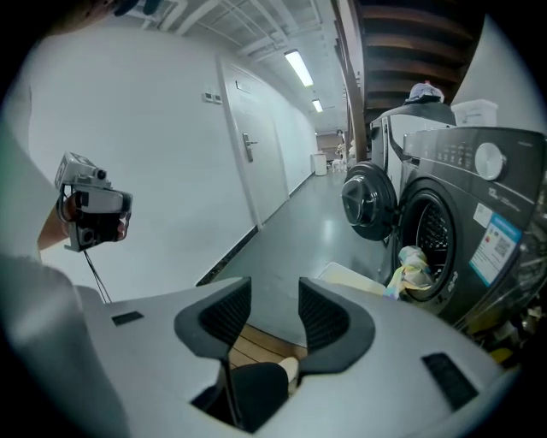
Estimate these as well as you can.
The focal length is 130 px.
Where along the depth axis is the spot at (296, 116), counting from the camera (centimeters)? 287.7 centimeters
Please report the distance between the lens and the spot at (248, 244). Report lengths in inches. 54.0 inches
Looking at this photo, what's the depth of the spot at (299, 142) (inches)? 120.6 inches
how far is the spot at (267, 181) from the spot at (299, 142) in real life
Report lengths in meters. 2.073 meters
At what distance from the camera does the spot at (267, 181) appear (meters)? 1.768 meters
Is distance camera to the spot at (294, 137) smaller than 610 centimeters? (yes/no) Yes
